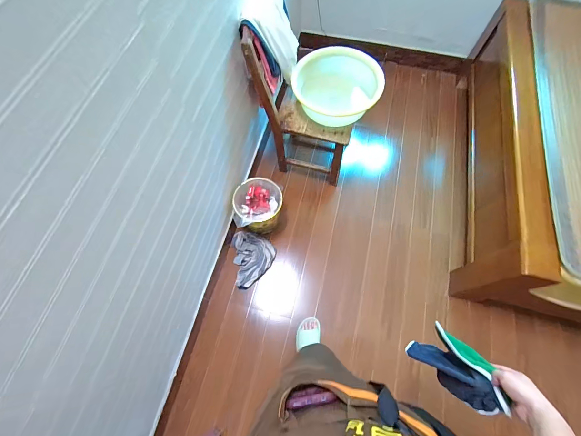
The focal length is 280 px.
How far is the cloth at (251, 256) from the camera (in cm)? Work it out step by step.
Endpoints: (243, 230), (243, 289)
Actual size ≈ 29.6 cm
Size in pixels = 289 - 230 = 59 px
Depth = focal length * actual size / size in pixels = 280 * 29.6 / 59 = 140.5 cm
